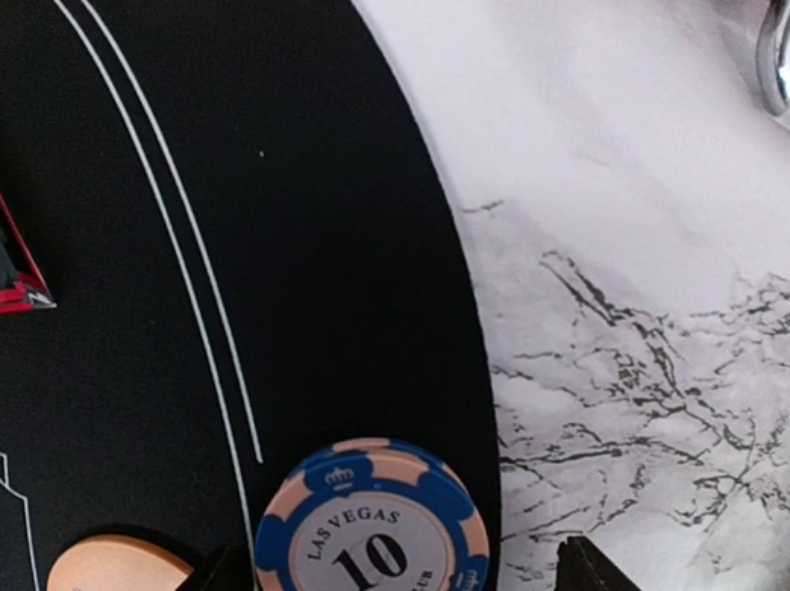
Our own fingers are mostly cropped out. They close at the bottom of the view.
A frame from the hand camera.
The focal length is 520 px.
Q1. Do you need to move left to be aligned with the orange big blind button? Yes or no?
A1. yes

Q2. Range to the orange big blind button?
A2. Around 9.1 cm.

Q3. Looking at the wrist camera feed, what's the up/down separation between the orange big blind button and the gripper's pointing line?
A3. Jog 0.6 cm down.

